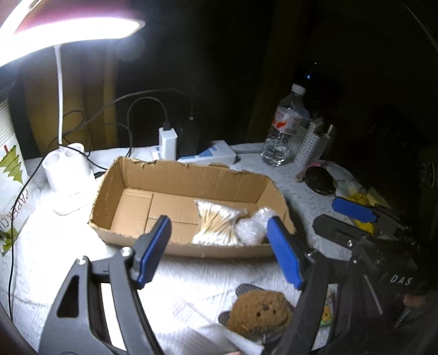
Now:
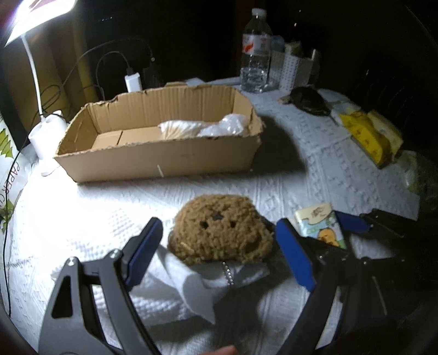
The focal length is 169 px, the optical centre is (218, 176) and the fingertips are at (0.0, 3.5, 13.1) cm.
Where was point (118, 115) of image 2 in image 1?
[152, 178]
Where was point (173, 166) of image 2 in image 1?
[215, 254]
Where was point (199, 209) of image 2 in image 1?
[255, 305]
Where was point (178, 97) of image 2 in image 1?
[218, 177]
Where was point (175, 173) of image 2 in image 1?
[214, 256]
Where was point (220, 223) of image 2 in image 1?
[267, 312]
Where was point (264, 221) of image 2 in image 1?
[290, 307]
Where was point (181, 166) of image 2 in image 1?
[222, 254]
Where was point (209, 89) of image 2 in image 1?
[248, 175]
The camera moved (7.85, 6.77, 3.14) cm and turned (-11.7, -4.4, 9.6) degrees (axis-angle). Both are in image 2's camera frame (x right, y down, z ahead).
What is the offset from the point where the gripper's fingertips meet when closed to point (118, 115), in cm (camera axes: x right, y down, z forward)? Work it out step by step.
In image 1: (152, 178)
Lens distortion: too large to triangulate
Depth by eye ≈ 23.5 cm
Right of the camera ≈ -16.7 cm
Down from the camera ≈ -10.2 cm
From the fingertips = (right, down, depth) - fingertips = (-16.7, -10.2, 23.5) - (0.0, 3.5, 13.1) = (-16.7, -13.7, 10.4) cm
Would the fingertips close on that exact spot? no
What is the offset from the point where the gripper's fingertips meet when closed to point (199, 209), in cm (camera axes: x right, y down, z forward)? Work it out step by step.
In image 1: (255, 305)
Lens distortion: too large to triangulate
Depth by eye ≈ 11.4 cm
Right of the camera = (x - centre x) * depth / focal length = (199 - 218) * 11.4 / 169 = -1.3 cm
Down from the camera = (y - centre y) * depth / focal length = (209 - 176) * 11.4 / 169 = 2.2 cm
From the fingertips = (right, down, depth) - fingertips = (-1.3, 2.2, 11.4) - (0.0, 3.5, 13.1) = (-1.3, -1.3, -1.7) cm
Would the fingertips close on that exact spot? maybe
